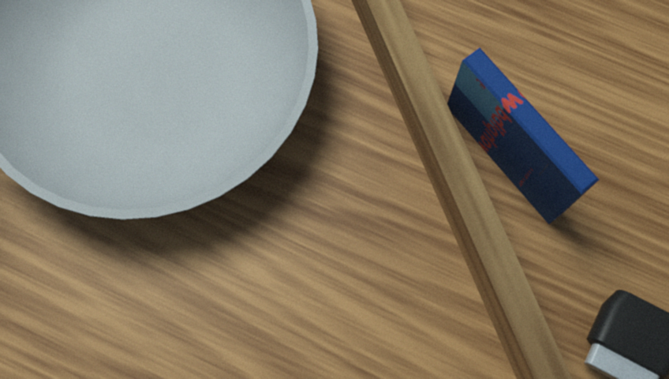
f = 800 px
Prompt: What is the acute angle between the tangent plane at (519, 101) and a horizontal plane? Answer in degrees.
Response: about 1°

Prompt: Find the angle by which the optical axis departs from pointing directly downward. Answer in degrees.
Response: about 16°

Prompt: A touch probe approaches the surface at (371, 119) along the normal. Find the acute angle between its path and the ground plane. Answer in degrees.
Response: about 90°

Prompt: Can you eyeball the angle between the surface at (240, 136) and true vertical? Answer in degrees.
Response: about 56°

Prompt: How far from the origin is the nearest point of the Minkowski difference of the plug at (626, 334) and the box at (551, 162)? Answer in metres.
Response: about 0.03 m

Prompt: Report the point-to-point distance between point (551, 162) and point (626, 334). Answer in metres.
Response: about 0.06 m

